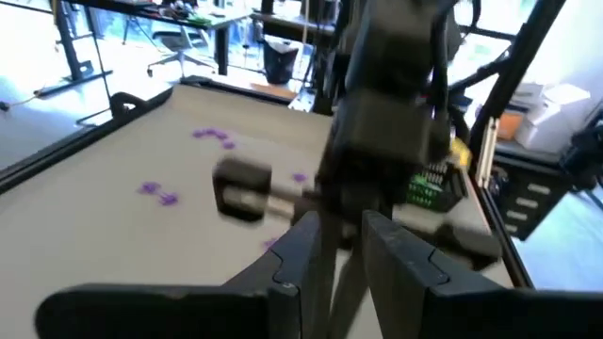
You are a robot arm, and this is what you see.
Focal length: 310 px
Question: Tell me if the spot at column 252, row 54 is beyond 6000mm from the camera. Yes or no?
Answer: No

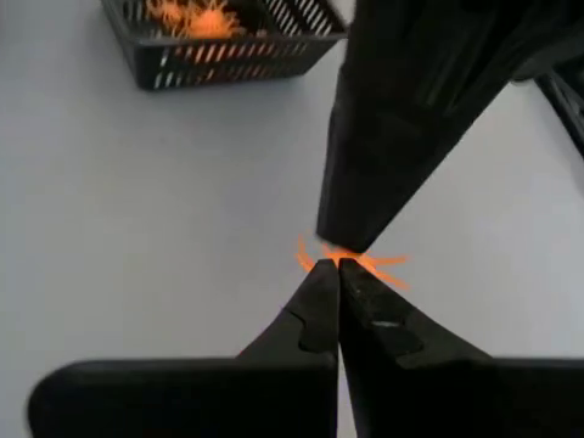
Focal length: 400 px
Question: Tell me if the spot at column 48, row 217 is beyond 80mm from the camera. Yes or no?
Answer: Yes

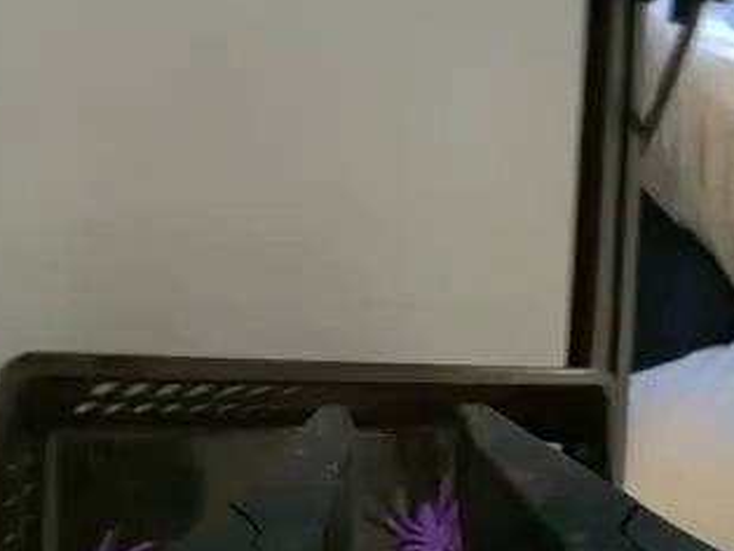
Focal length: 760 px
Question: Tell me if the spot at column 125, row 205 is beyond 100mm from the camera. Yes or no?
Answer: Yes

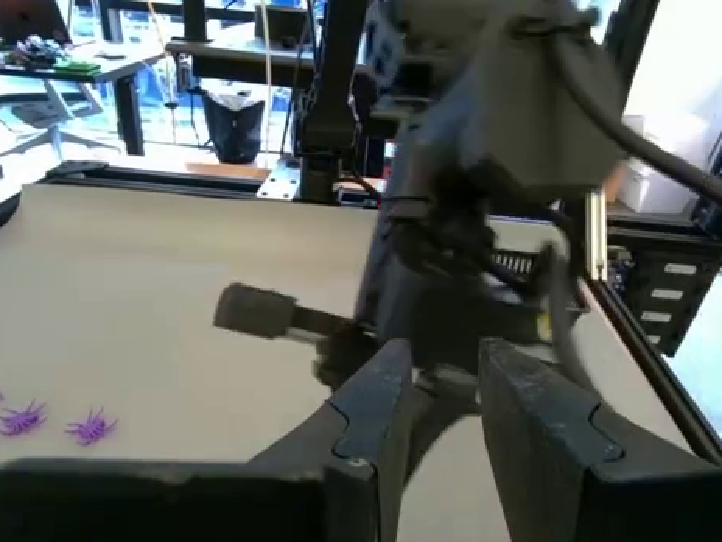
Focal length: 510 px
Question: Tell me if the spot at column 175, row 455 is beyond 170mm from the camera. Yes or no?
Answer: Yes

